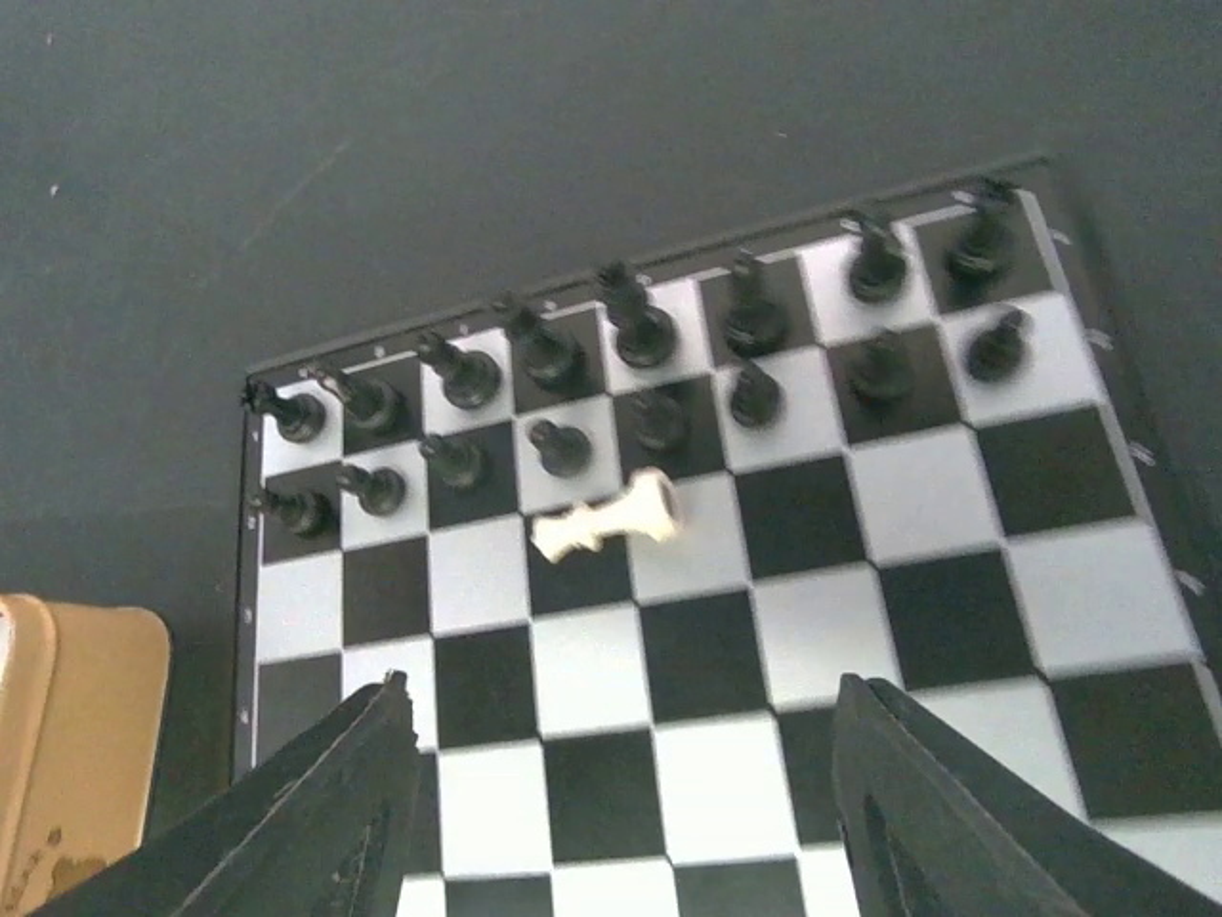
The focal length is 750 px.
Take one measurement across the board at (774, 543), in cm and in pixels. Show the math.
Real size ≈ 27.3 cm
Edge pixels: (240, 566), (1198, 526)
Size in pixels = √((1198 - 240)² + (566 - 526)²) = 959 px
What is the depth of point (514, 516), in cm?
22.4
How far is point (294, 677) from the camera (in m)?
0.23
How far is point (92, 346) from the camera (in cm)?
32.9
